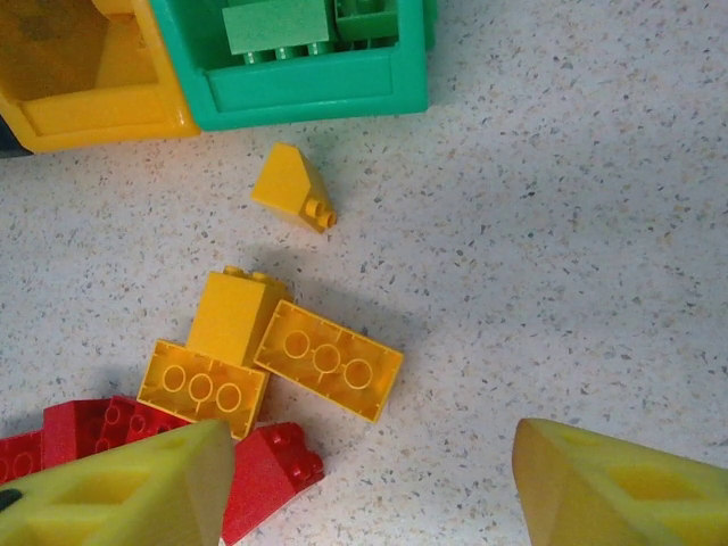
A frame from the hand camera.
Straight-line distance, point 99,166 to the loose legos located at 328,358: 212 mm.
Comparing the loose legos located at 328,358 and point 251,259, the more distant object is point 251,259.
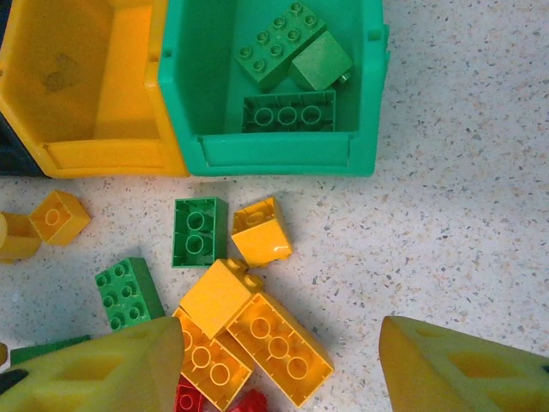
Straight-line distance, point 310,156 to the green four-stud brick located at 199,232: 96 mm.
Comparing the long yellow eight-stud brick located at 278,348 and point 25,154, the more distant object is point 25,154.
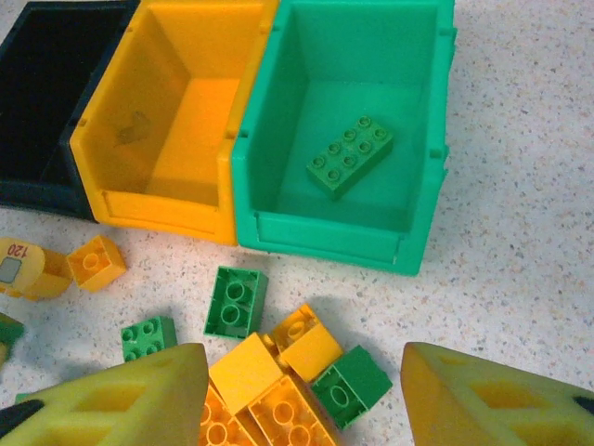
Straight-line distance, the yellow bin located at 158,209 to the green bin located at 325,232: 123 mm.
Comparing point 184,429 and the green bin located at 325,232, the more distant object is the green bin located at 325,232.
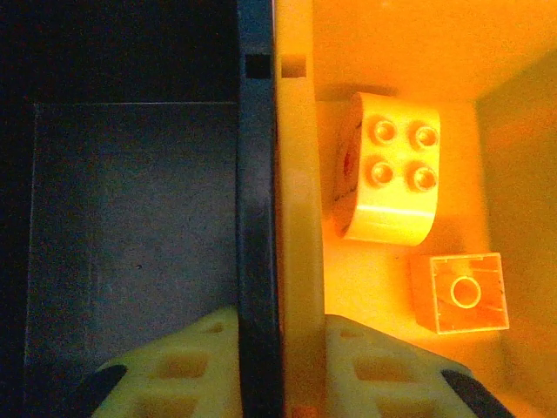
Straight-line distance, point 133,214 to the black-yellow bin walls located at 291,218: 105 mm.
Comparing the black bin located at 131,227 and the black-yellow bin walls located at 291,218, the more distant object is the black bin.
